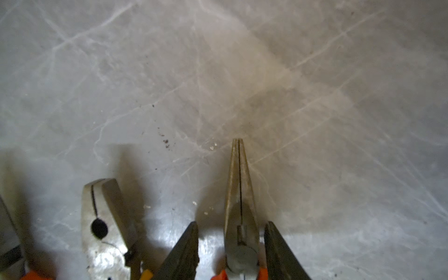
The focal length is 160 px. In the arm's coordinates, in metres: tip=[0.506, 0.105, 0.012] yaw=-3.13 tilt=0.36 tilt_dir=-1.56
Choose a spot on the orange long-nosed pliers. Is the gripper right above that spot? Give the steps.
Orange long-nosed pliers: pixel (239, 194)
Going straight down, the gripper lands at: (229, 230)
Gap right in the image: about 0.004 m
Gap up in the image: about 0.027 m
Image right, in the arm's axes = (cos(yaw), sin(yaw)) = (cos(-3.13), sin(-3.13)) = (-1.000, -0.012)
Image up, in the arm's axes = (-sin(yaw), cos(yaw)) = (0.012, -1.000)
Move = gap right * image right + gap up * image up = 0.004 * (-1.000, -0.012) + 0.027 * (0.012, -1.000) = (-0.004, -0.027) m
Goal = tip + move = (0.506, 0.105) + (-0.004, -0.027) = (0.502, 0.078) m
Distance to move = sqrt((-0.004)^2 + (-0.027)^2) = 0.027 m
Lined up (within 0.02 m)? 0.027 >= 0.02, so no
